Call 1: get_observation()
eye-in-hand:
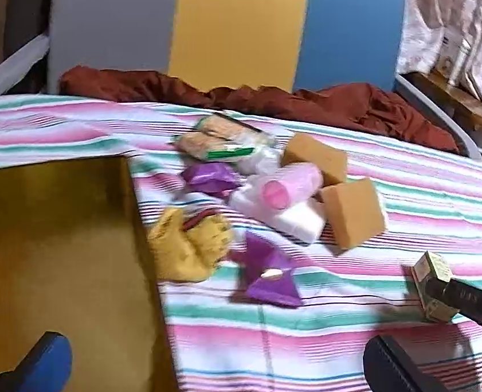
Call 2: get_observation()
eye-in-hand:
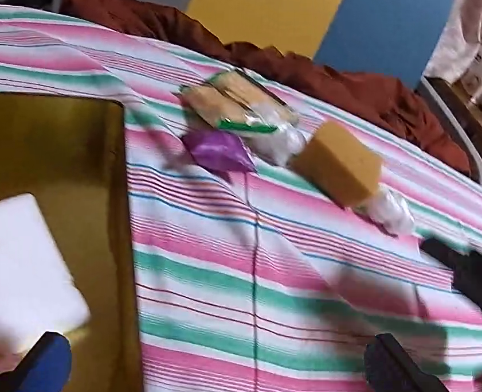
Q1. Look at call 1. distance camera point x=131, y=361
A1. 0.223 meters

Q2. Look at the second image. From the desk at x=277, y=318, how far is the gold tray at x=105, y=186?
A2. 0.158 meters

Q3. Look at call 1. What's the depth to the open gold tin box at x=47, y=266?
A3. 0.271 meters

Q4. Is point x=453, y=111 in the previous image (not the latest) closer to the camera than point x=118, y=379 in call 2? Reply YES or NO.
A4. NO

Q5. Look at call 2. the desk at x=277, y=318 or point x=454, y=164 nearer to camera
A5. the desk at x=277, y=318

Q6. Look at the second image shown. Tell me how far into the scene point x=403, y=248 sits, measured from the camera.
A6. 0.352 meters

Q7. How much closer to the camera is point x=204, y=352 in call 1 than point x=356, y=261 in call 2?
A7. 0.066 meters

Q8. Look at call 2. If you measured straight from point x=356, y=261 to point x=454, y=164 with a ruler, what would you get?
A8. 0.603 meters

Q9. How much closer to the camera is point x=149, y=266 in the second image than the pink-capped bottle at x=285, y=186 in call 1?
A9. 0.106 meters

